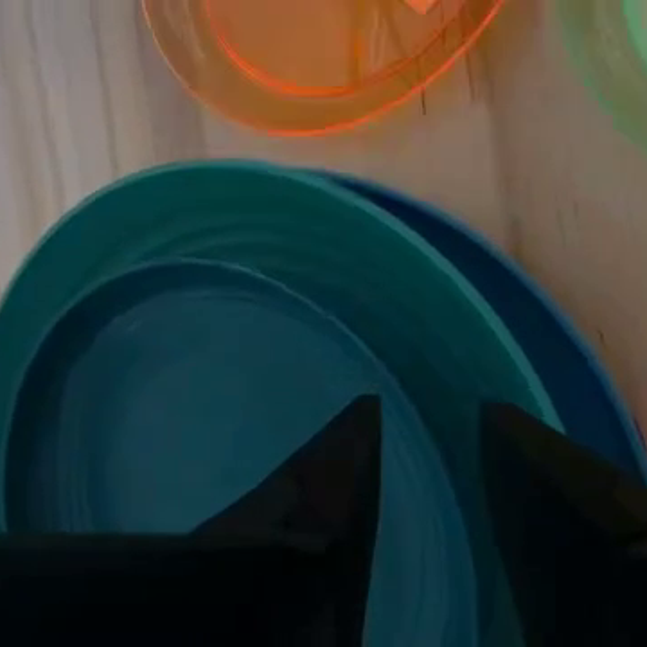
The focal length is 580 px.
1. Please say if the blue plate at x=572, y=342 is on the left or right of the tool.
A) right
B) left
A) right
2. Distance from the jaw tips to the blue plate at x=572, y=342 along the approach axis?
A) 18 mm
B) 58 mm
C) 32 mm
B) 58 mm
